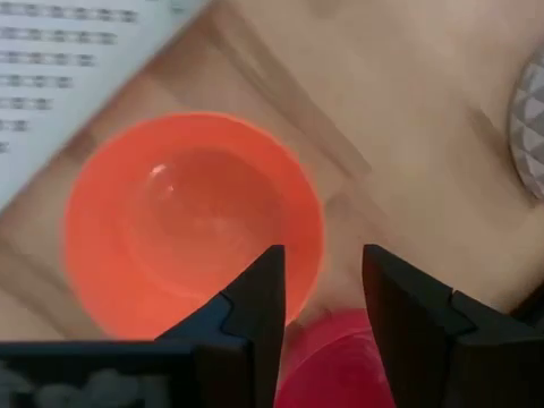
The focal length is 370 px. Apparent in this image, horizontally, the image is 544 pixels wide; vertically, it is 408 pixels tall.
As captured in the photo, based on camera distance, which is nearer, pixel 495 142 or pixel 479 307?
pixel 479 307

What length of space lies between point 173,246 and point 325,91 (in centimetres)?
12.4

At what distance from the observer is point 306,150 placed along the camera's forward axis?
0.213 m

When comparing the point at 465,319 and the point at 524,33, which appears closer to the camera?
the point at 465,319

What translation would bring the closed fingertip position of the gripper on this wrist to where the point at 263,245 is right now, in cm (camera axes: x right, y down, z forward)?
(-2.3, 0.6, 11.2)

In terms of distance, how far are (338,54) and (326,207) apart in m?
0.087

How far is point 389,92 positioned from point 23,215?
21.4 centimetres

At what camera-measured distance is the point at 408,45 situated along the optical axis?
0.207 m

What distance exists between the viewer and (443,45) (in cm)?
20.8

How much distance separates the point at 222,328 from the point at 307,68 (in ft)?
0.575

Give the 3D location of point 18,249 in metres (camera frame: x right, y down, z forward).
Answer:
(-0.138, 0.025, 0.211)

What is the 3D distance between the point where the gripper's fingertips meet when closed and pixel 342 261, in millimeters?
122

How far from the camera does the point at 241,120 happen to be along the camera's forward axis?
0.206 metres

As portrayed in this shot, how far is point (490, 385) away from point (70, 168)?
0.696ft

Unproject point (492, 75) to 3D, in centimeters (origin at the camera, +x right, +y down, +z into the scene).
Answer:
(13.3, -7.8, 21.3)

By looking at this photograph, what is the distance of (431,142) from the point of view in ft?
0.712

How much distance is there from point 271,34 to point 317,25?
0.086 feet

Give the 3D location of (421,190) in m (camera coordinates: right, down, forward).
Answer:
(0.092, -0.008, 0.222)

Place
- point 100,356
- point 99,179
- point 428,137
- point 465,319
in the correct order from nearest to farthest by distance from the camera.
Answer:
point 100,356 → point 465,319 → point 99,179 → point 428,137

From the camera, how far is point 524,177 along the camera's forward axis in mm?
218

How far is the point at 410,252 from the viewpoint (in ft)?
0.748

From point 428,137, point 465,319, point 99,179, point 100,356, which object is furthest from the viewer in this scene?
point 428,137

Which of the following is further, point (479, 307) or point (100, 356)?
point (479, 307)

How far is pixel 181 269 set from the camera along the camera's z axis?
219 mm

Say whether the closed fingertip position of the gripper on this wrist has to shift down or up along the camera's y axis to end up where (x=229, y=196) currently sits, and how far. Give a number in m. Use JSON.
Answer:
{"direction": "up", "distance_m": 0.022}

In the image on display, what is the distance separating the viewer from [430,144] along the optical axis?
217mm

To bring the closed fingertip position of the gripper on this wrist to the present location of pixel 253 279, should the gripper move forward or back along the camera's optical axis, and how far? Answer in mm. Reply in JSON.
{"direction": "back", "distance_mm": 27}
